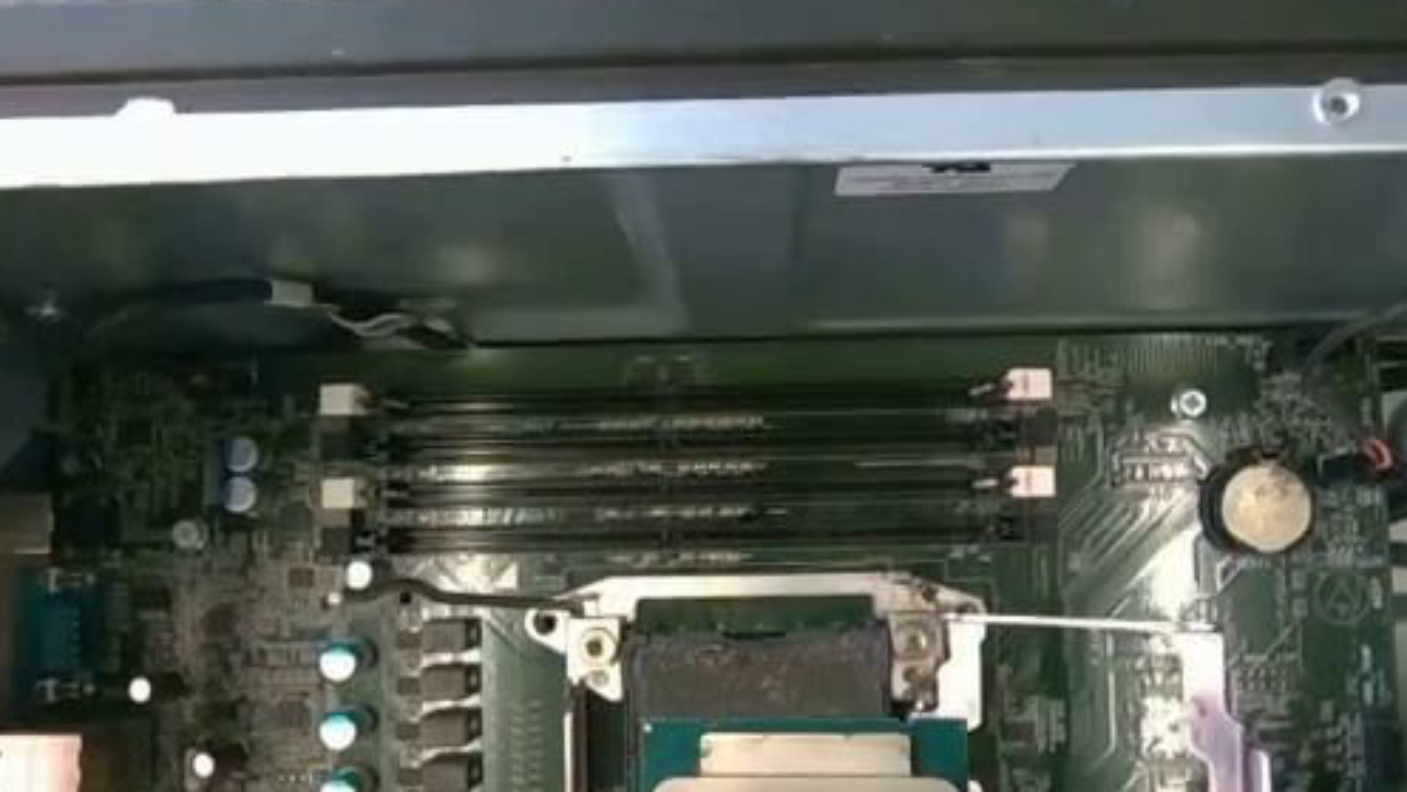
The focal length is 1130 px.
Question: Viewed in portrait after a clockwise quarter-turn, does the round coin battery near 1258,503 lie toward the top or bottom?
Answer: Bottom.

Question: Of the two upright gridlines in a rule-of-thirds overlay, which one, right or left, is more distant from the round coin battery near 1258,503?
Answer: Left.

